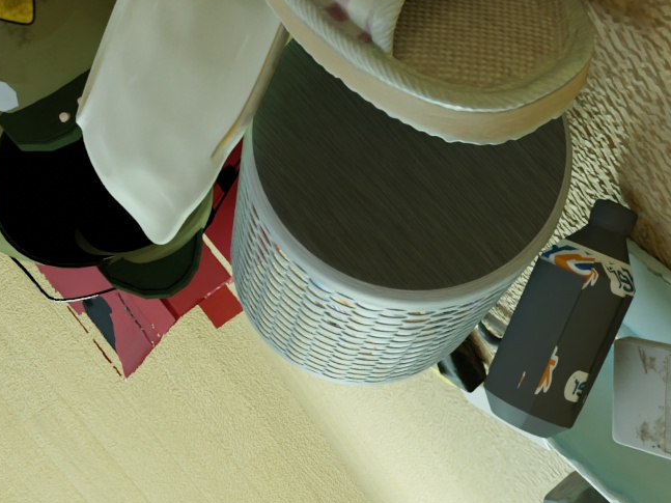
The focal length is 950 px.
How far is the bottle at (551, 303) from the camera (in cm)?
43.7
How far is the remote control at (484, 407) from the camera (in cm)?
84.3
